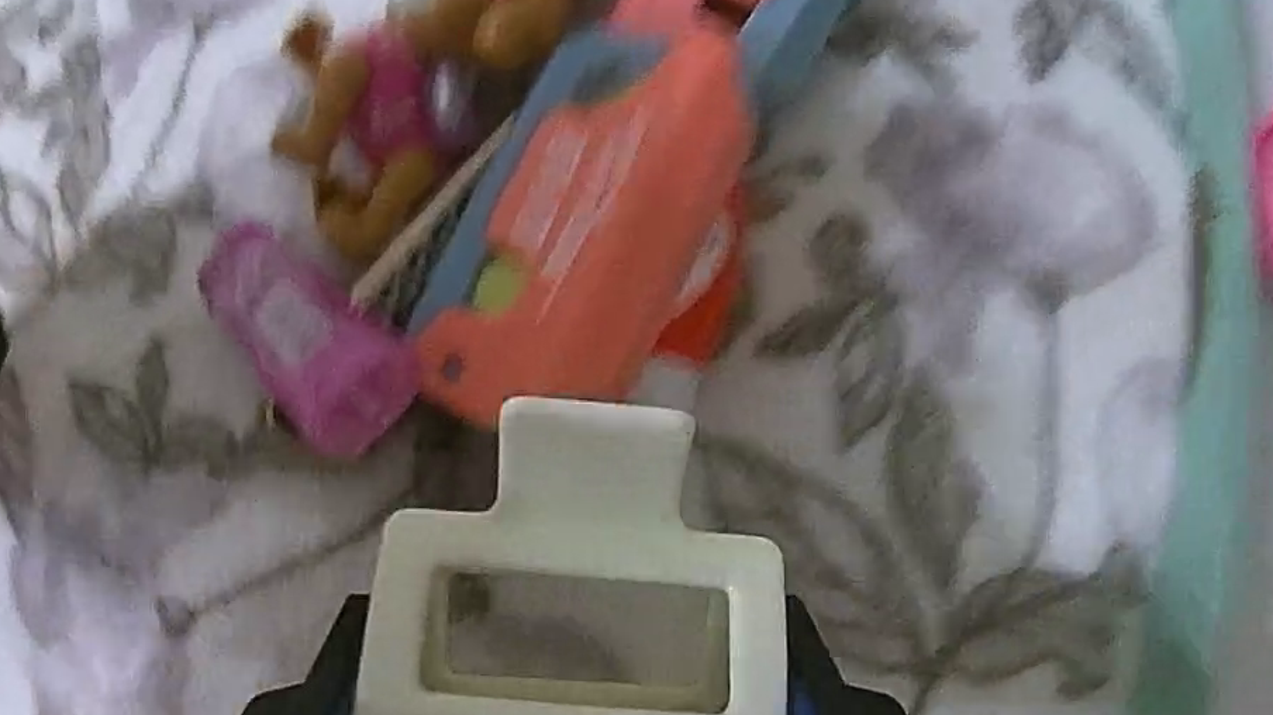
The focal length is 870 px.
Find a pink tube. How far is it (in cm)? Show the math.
Pixel: (307, 339)
Endpoints: (257, 381), (345, 293)
Size in pixels = √((345 − 257)² + (381 − 293)²) = 124 px
Physical size ≈ 2.0 cm
Distance from the camera = focal length × physical size ÷ size in pixels = 870 × 2.0 ÷ 124 = 14.0 cm
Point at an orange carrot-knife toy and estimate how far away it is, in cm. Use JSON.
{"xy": [620, 199], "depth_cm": 12.9}
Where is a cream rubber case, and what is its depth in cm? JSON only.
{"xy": [571, 648], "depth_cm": 15.0}
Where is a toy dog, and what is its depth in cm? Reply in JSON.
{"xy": [430, 87], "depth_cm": 15.9}
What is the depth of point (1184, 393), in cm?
14.8
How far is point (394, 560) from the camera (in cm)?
10.4
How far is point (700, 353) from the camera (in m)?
0.155
